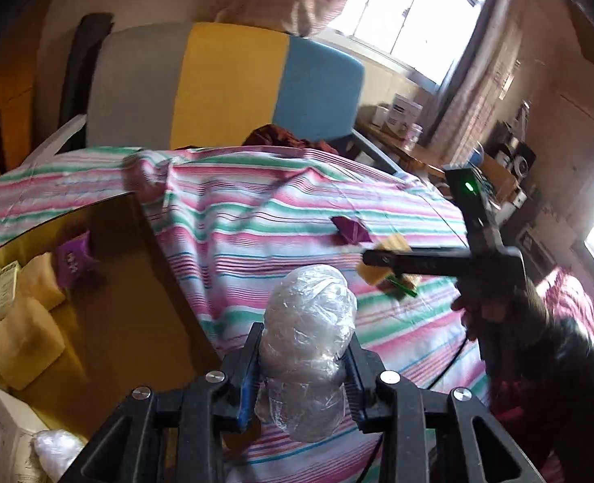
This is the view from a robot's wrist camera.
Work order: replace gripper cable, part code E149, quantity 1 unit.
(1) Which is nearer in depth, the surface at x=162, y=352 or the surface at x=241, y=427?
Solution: the surface at x=241, y=427
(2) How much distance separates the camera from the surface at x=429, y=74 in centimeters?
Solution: roughly 123 centimeters
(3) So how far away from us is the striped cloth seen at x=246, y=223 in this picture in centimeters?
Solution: roughly 32 centimeters
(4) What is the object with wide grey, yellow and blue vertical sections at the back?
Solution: It looks like the padded backrest of a seat.
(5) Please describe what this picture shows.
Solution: A robotic gripper holds a bundle wrapped in clear plastic near an open box, with a bed or table covered in striped fabric behind it and a second gripper device on the right.
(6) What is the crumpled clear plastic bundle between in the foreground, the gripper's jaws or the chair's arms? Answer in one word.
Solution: Jaws
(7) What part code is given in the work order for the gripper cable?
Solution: The part code for the gripper cable is E149.
